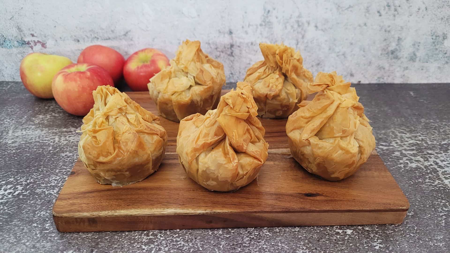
A straight line from point (299, 6) to the red apple @ (78, 87) would be 336 millimetres long.
In camera coordinates, the baked phyllo pastry parcel @ (224, 142) has a depth of 472 millimetres.
The camera is separated from the wooden cutting board @ (230, 208) by 461 millimetres.
